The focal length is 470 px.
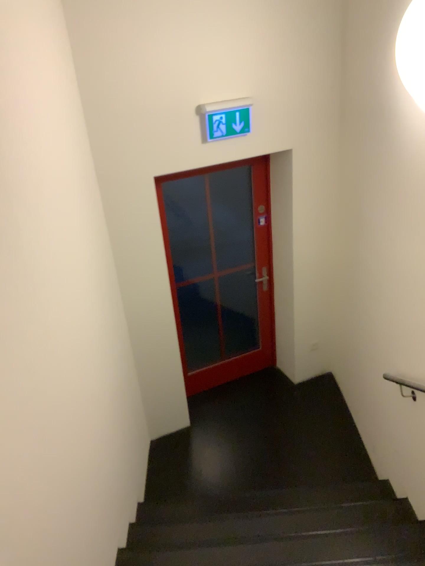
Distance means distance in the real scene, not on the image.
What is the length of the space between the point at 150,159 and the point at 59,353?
1512 mm

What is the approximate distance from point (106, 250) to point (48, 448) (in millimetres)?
1498

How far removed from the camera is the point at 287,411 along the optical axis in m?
4.01

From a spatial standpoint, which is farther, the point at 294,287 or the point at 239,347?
the point at 239,347

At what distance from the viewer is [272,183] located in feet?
11.6

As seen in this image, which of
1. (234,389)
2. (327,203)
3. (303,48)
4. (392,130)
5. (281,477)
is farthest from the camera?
(234,389)

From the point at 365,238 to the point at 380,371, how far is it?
84cm

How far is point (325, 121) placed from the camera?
336 cm

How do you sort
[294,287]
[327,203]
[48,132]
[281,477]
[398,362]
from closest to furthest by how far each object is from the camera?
1. [48,132]
2. [398,362]
3. [281,477]
4. [327,203]
5. [294,287]

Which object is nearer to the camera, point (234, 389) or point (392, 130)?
point (392, 130)

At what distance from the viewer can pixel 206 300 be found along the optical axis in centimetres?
426

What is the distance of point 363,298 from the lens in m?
3.20

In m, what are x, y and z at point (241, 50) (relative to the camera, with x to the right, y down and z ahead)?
(0.18, -1.39, 2.92)

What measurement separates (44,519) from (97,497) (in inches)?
25.9

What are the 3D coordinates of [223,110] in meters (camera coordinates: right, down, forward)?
(0.08, -1.06, 3.01)

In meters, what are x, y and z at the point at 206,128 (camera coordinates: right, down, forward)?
(-0.04, -0.94, 3.00)

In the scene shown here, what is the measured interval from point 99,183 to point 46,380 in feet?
4.90

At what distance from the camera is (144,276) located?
3.26 metres

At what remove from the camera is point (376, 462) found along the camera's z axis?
10.6 feet

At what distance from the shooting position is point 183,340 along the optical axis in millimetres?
4336

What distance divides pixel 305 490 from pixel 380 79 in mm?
2536

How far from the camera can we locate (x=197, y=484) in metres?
3.37

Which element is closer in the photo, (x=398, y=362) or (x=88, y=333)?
(x=88, y=333)
